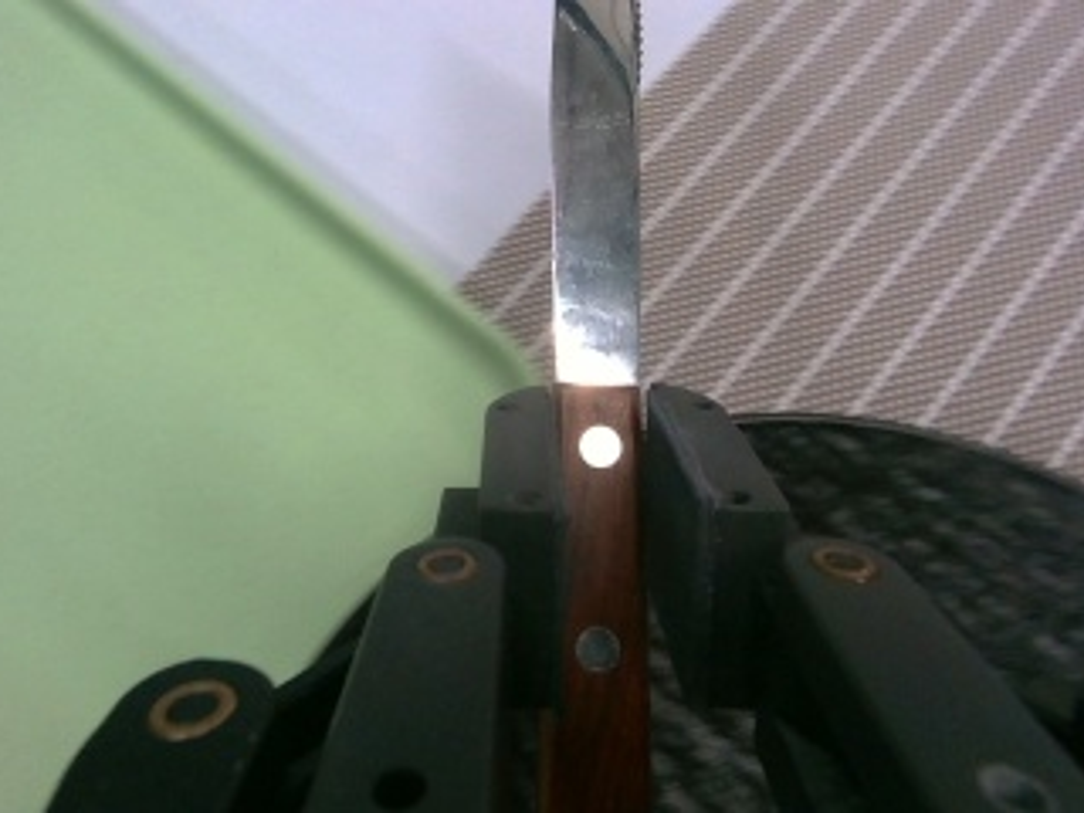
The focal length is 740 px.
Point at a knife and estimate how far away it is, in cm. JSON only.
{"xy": [594, 730], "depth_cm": 8.8}
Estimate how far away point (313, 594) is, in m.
0.157
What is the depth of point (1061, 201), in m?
0.172
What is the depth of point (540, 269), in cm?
17.6
